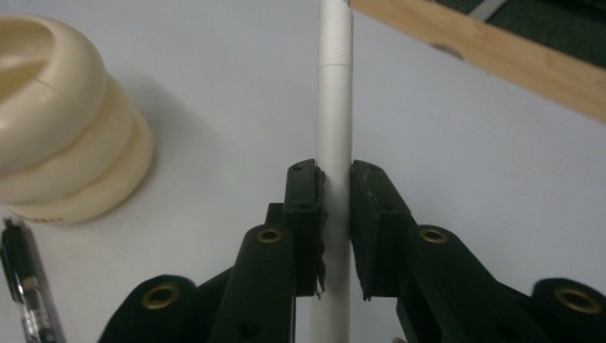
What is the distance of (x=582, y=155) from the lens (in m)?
0.23

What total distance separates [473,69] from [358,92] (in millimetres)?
112

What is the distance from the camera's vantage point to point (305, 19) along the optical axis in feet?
1.07

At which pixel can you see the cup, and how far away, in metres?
(65,113), 0.153 metres

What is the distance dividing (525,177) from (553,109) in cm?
8.1

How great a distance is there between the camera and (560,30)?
1.27 metres

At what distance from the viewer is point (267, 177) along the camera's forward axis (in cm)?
23.0

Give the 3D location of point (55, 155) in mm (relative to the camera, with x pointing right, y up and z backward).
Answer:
(-131, 8, -163)

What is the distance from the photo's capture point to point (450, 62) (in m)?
0.29

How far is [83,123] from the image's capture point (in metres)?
0.16

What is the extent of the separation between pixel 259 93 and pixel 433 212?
0.562ft

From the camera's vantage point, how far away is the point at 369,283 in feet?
0.26

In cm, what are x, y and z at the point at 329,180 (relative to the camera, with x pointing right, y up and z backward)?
(0.8, -0.3, -9.4)

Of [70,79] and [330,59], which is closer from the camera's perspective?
[330,59]

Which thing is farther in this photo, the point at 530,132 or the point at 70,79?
the point at 530,132

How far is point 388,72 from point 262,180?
15.5 centimetres

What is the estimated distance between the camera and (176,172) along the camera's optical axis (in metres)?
0.23
